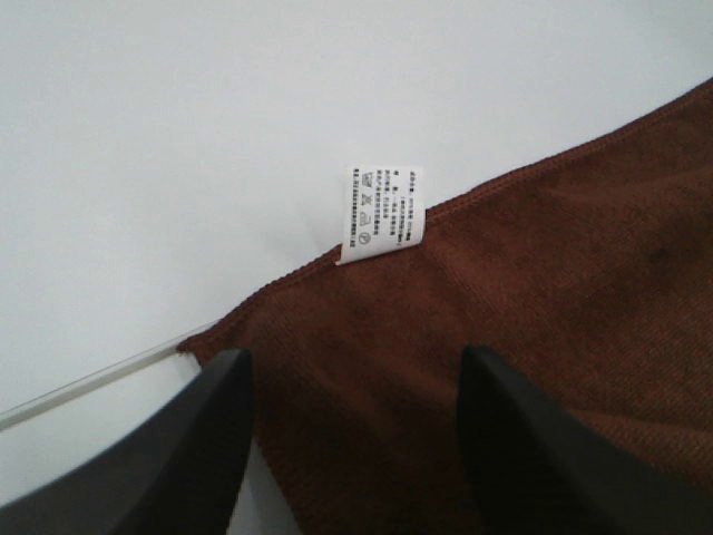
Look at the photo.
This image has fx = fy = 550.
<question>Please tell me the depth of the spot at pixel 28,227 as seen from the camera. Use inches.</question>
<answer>About 8.1in.</answer>
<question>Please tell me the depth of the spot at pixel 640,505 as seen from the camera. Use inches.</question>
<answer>About 2.5in.</answer>
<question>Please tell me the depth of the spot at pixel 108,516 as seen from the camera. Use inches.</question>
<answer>About 2.4in.</answer>
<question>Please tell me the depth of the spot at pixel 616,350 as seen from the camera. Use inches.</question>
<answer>About 7.0in.</answer>
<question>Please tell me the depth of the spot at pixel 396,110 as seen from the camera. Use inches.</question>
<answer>About 9.2in.</answer>
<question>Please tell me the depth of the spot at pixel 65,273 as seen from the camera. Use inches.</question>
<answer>About 7.6in.</answer>
